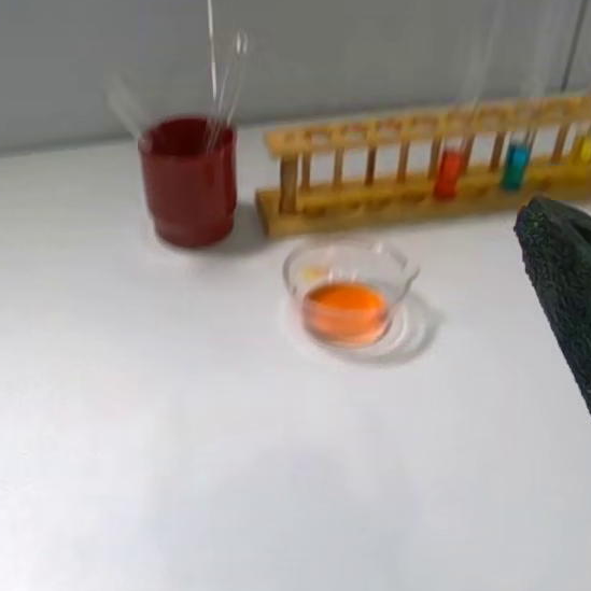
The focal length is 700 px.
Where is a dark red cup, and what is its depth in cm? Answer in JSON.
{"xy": [190, 174], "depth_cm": 54.1}
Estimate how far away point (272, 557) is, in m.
0.36
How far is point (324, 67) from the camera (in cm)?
74.5
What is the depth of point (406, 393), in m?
0.44
